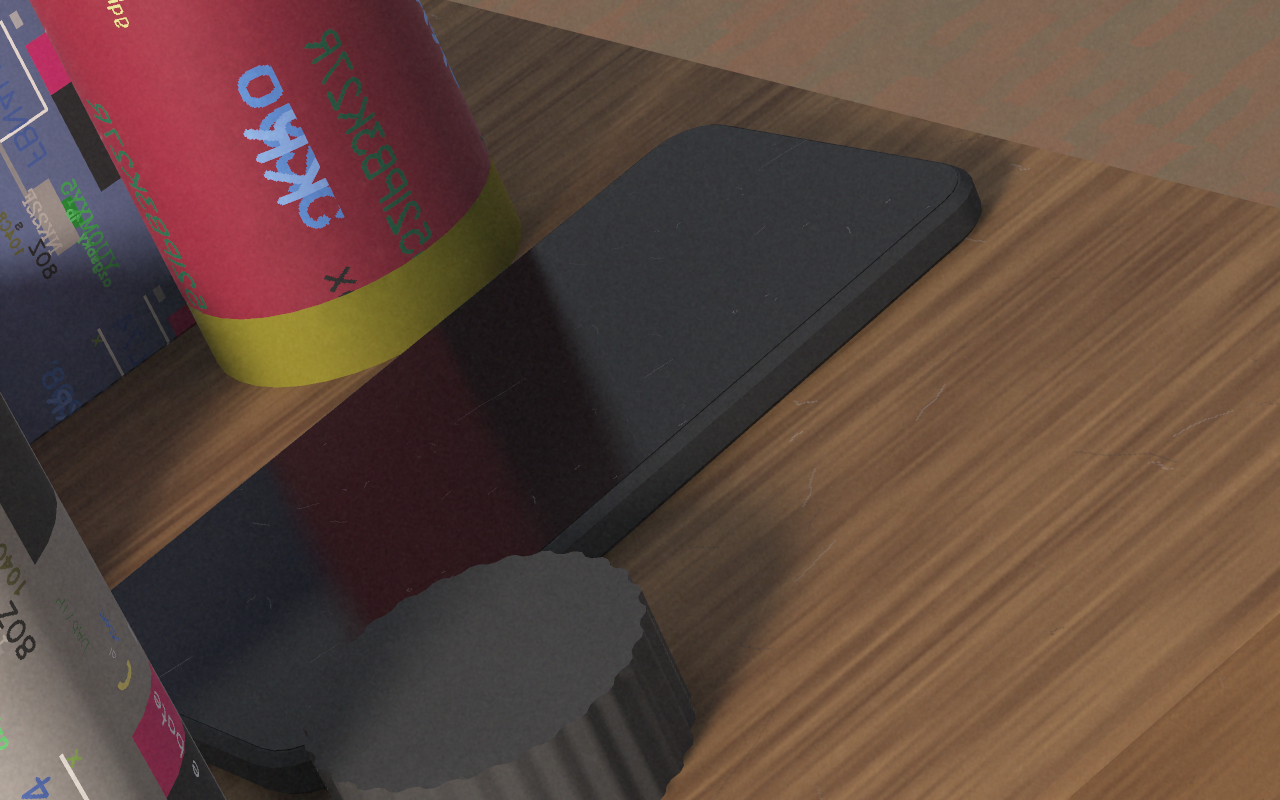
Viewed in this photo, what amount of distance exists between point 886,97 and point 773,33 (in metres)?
0.143

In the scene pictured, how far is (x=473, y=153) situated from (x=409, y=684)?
0.157 m

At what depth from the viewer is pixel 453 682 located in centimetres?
53.7

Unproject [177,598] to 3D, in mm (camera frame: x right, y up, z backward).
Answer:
(-74, -32, -610)

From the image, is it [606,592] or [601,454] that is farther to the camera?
[601,454]

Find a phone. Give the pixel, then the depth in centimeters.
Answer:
(537,415), 61.5 centimeters

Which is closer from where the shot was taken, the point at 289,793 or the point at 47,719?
the point at 47,719

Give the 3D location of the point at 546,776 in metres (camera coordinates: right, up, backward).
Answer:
(-0.013, -0.051, -0.519)

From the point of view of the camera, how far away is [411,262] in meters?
0.663

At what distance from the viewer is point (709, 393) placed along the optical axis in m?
0.601

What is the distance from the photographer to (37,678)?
1.576ft

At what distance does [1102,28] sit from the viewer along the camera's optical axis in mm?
2098

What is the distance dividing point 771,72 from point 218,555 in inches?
63.39

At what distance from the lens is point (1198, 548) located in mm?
532

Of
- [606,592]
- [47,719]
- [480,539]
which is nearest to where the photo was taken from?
[47,719]

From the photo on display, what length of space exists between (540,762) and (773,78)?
66.88 inches

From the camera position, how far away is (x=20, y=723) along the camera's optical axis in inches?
18.87

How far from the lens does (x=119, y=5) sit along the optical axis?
2.078 ft
